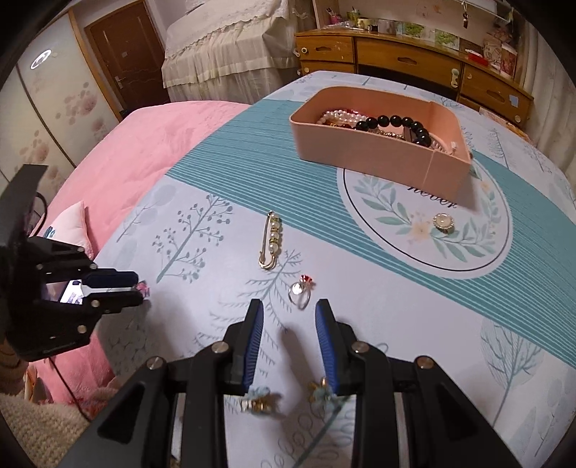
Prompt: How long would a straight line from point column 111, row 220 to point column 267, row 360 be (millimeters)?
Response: 617

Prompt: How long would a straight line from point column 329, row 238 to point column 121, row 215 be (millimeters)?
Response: 577

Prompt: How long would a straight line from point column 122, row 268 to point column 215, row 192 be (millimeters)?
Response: 141

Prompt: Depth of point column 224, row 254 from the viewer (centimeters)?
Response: 18.1

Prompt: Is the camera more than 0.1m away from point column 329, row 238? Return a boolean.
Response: True

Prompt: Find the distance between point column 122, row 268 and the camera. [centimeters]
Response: 19.9

